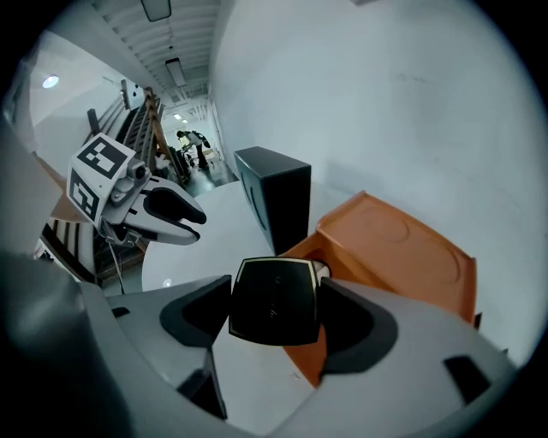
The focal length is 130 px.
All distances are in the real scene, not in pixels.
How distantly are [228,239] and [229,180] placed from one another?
267.4cm

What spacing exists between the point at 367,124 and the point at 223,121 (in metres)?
2.37

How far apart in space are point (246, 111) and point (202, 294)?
1.21 meters

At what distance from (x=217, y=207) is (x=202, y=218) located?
0.21 m

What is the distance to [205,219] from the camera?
0.20m

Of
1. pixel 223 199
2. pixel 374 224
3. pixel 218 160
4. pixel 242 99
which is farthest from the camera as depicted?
pixel 218 160

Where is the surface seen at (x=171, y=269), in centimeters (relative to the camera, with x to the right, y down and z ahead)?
(-22.5, 11.5, 22.7)

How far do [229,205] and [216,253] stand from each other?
180 mm

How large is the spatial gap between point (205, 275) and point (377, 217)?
316mm

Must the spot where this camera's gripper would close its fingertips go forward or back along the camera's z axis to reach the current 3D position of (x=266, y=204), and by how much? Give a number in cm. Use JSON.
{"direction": "forward", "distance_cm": 5.1}

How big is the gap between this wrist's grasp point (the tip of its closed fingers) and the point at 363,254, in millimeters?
120

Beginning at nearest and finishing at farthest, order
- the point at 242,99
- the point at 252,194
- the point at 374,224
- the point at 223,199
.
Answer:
the point at 374,224 → the point at 252,194 → the point at 223,199 → the point at 242,99

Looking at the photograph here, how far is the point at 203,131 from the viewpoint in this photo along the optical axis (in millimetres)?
3450

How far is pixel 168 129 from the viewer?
115.85 inches

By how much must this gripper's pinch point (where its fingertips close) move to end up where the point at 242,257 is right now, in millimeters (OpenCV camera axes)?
(-54, 23, 133)

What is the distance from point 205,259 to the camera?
0.24 m

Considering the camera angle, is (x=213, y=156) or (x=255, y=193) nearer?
(x=255, y=193)

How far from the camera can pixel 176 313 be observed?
47 millimetres

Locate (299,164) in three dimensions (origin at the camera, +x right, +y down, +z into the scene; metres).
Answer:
(0.031, -0.067, 0.156)

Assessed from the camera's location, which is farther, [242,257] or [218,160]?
[218,160]

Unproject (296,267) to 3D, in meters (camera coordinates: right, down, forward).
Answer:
(0.019, 0.043, 0.107)

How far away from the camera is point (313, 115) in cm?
36.4

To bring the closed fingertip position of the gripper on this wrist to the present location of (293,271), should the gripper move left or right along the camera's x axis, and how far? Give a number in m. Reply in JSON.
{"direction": "right", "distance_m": 0.023}

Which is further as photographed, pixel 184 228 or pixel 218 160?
pixel 218 160

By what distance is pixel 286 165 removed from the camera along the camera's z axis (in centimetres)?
15.9

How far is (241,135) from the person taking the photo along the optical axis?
1187mm

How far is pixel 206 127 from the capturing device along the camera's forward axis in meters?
3.43
